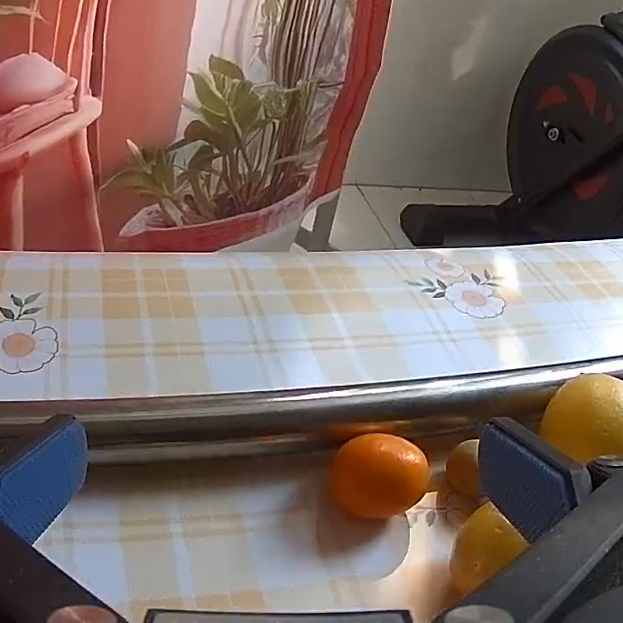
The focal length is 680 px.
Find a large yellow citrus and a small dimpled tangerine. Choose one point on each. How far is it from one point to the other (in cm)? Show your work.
Large yellow citrus: at (596, 413), depth ≈ 25.9 cm
Small dimpled tangerine: at (375, 474), depth ≈ 25.0 cm
Gap in the image plane ≈ 9.9 cm
Depth gap = 25.9 − 25.0 = 0.9 cm
Distance = √(gap in the image plane² + depth gap²) = √(9.9² + 0.9²) = 9.9 cm
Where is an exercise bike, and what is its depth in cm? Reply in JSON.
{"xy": [616, 148], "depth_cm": 108.4}
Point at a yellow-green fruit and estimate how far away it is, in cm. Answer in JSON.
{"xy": [485, 543], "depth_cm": 21.8}
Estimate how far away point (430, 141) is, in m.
1.49
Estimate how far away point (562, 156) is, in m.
1.22
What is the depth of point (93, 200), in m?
0.70
